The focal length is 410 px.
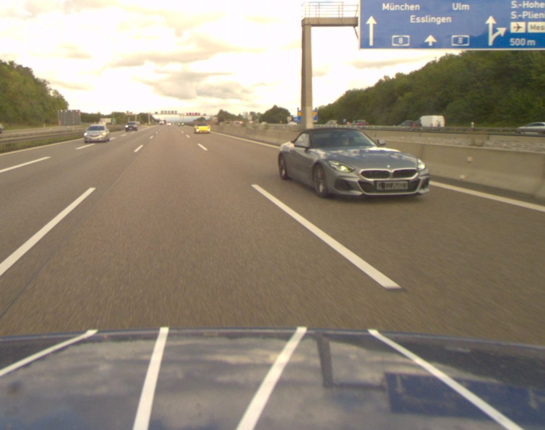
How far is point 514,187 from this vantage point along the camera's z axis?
9.32 m

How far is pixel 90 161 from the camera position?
1602 cm

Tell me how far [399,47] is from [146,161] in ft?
62.3

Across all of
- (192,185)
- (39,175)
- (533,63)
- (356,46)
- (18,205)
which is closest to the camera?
(18,205)

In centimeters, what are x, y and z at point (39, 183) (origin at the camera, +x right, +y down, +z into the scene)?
(-650, -73, 1029)

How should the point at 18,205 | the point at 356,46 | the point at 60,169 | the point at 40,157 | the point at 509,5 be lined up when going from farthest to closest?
the point at 509,5 > the point at 356,46 > the point at 40,157 > the point at 60,169 > the point at 18,205

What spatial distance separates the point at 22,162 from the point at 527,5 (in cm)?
3138

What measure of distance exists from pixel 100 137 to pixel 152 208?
81.8 feet

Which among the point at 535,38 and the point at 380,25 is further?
the point at 535,38

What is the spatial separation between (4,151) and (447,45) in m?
28.1

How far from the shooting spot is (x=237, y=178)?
37.8 ft

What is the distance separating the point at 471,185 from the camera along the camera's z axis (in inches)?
403

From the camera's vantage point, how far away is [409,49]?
27.2m

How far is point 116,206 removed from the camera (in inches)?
304

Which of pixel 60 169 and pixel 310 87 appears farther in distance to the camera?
pixel 310 87

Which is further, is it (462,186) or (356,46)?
(356,46)

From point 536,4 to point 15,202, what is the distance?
32670 mm

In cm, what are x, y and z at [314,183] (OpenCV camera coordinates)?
(92, -86, 1105)

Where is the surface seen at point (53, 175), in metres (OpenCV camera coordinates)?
(-7.03, -1.12, 11.92)

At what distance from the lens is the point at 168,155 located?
19.0 m

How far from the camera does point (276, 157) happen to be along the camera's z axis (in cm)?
1121

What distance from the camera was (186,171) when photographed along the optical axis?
1301cm

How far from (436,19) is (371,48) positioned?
14.5 ft
